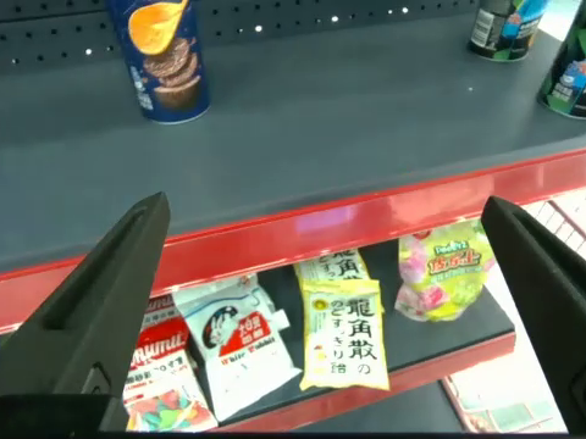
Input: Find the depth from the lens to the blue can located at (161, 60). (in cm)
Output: 33.1 centimetres
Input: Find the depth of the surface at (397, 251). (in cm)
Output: 77.2 centimetres
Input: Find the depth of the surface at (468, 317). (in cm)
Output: 68.3 centimetres
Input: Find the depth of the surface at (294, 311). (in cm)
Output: 68.4 centimetres
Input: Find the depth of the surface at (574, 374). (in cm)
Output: 8.5 centimetres
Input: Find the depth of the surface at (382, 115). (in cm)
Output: 37.2 centimetres
